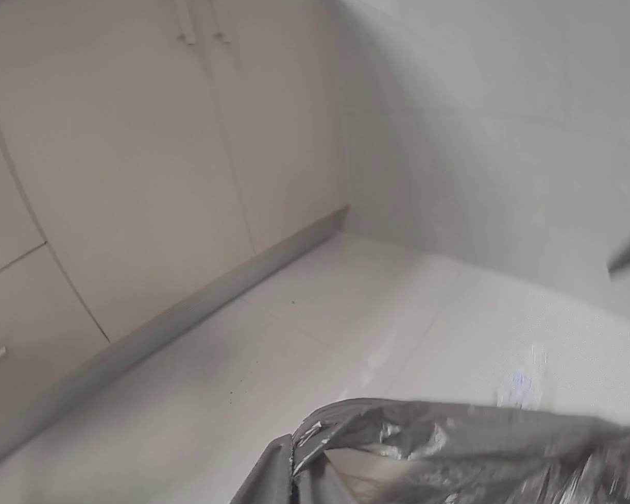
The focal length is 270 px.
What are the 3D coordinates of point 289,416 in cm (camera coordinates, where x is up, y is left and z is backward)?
(-26.2, 3.8, -37.6)

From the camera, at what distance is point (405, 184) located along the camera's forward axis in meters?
0.771

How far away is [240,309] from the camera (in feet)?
2.132

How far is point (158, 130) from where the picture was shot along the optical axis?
417 millimetres

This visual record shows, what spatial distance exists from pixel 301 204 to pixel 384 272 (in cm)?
29.4

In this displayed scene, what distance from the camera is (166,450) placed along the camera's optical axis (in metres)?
0.315

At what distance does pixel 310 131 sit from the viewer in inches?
27.86

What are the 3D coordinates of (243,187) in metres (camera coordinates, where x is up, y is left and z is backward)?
(0.146, 0.156, -0.587)

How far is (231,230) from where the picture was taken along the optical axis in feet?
1.916

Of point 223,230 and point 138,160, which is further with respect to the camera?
point 223,230

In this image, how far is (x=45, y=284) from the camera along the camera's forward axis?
11.88 inches

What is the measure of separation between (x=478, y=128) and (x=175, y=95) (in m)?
0.651

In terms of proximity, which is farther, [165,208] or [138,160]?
[165,208]

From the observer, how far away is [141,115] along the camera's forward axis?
0.387m

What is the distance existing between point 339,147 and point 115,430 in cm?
91.7

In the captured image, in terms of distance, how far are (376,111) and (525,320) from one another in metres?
0.650

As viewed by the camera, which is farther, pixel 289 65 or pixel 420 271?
pixel 420 271

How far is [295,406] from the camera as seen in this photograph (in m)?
0.392

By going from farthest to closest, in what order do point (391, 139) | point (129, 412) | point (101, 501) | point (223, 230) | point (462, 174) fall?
point (391, 139) → point (462, 174) → point (223, 230) → point (129, 412) → point (101, 501)

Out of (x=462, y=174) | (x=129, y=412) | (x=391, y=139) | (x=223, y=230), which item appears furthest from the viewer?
(x=391, y=139)

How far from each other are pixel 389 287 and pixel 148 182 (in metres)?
0.584

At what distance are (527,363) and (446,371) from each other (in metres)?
0.173

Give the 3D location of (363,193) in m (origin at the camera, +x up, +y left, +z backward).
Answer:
(0.191, -0.157, -0.874)
